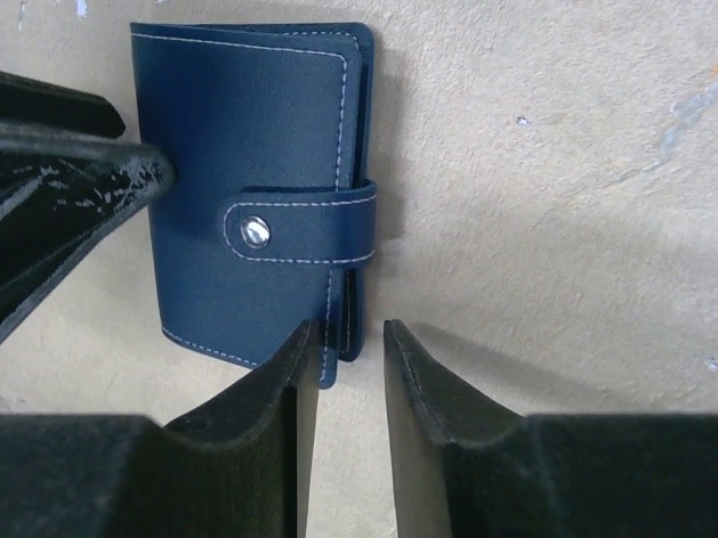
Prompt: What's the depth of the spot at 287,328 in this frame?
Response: Roughly 153 mm from the viewpoint.

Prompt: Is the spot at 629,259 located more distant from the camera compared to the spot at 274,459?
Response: yes

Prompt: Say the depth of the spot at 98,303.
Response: The depth is 218 mm.

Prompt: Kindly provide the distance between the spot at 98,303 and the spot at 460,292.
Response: Roughly 162 mm in a straight line.

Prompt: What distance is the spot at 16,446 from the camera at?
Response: 33 mm.

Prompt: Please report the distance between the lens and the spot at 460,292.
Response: Estimated at 148 mm.

